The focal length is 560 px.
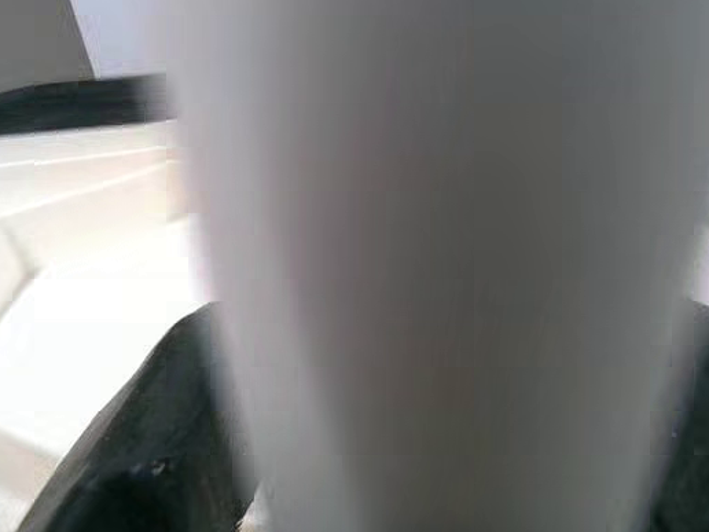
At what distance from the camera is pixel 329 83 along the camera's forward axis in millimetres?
47

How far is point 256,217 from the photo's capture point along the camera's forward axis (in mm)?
57

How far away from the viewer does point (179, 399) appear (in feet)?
0.207

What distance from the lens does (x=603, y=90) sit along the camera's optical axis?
0.150ft

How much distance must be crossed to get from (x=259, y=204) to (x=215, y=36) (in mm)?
28

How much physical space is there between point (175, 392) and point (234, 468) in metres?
0.014

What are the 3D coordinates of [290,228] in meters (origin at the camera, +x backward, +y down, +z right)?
(-0.056, -0.004, -0.006)

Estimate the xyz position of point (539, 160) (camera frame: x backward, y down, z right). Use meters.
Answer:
(-0.050, -0.010, 0.017)

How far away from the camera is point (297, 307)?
0.062m

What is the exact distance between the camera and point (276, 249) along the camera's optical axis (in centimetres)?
5.9

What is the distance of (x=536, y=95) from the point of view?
48 millimetres

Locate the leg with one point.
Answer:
(455,244)

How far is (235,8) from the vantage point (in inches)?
2.43
